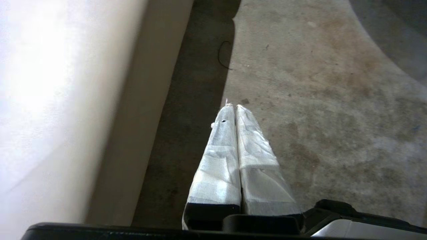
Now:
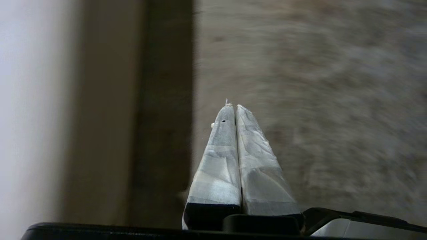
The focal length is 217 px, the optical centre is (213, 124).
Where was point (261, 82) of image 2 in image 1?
[280, 157]
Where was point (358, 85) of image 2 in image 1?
[380, 181]
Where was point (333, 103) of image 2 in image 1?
[350, 195]
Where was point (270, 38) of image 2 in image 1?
[298, 111]
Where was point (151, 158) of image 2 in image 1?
[151, 217]
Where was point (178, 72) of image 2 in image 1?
[196, 130]
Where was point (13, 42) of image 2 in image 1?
[25, 206]
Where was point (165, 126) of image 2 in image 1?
[172, 184]
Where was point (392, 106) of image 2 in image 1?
[412, 211]
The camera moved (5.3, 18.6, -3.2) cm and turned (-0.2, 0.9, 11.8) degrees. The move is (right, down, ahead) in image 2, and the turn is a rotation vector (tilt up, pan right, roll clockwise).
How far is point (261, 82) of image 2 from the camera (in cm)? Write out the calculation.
Match in image 1: (280, 157)
Lens distortion: small
Corrected for the turn = (280, 157) rotated by (0.2, -0.9, -11.8) degrees = (281, 142)
Disparity in y = 142 - 82 = 60 px
Pixels from centre = 142 - 124 = 18 px
Depth = (focal length × move down - pixels from centre × move ahead) / disparity = (217 × 18.6 - 18 × (-3.2)) / 60 = (4036.2 - (-57.6)) / 60 = 4093.8 / 60 = 68.2 cm
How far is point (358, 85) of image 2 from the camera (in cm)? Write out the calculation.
Match in image 1: (380, 181)
Lens distortion: small
Corrected for the turn = (380, 181) rotated by (0.2, -0.9, -11.8) degrees = (382, 145)
Disparity in y = 145 - 85 = 60 px
Pixels from centre = 145 - 124 = 21 px
Depth = (focal length × move down - pixels from centre × move ahead) / disparity = (217 × 18.6 - 21 × (-3.2)) / 60 = (4036.2 - (-67.2)) / 60 = 4103.4 / 60 = 68.4 cm
